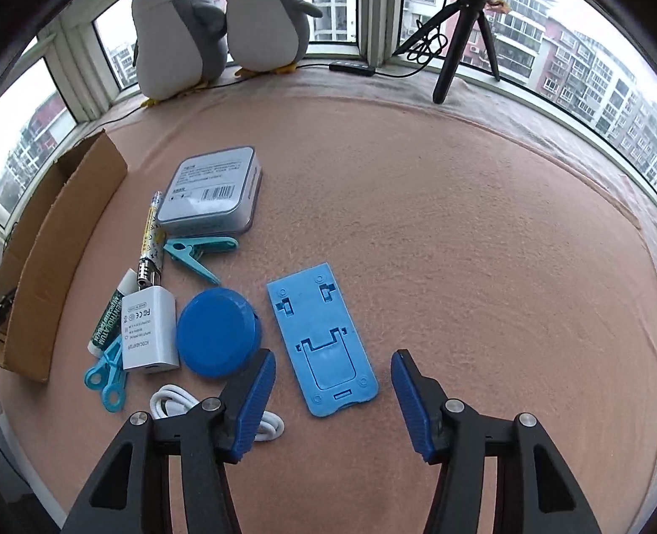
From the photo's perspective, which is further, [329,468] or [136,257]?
[136,257]

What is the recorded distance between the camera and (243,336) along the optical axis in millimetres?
123

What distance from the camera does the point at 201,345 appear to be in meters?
0.12

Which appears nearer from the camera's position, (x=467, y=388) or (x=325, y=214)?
(x=467, y=388)

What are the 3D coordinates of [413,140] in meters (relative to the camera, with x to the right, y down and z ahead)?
(0.078, -0.120, 0.213)

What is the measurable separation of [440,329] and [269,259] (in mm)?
110

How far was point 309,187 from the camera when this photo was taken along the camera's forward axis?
185 mm

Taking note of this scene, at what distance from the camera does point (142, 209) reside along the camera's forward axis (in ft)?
0.62

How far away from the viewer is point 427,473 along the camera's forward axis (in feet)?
0.31

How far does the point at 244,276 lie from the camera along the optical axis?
6.02 inches

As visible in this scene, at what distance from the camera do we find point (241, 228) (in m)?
0.16

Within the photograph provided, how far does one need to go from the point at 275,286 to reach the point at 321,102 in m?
0.23

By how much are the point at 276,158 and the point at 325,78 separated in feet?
0.66

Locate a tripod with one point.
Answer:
(461, 41)

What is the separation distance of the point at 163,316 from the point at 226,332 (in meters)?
0.04

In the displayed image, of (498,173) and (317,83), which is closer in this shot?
(498,173)

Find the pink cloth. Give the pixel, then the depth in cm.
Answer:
(477,214), 17.0 cm

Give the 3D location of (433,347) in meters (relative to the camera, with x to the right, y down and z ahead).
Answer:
(0.057, 0.043, 0.129)

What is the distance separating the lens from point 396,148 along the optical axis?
0.21 m
